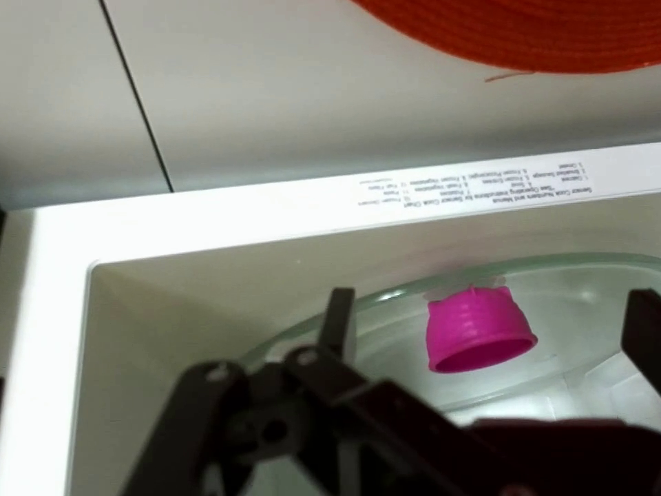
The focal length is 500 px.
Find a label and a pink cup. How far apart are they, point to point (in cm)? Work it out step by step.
Label: at (502, 187), depth ≈ 25.4 cm
Pink cup: at (480, 335), depth ≈ 25.0 cm
Difference across the image ≈ 7.5 cm
Depth difference = 25.4 − 25.0 = 0.4 cm
Total distance = √(difference across the image² + depth difference²) = √(7.5² + 0.4²) = 7.5 cm
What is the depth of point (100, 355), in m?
0.22
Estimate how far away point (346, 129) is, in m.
0.26
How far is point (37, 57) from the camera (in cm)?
19.3
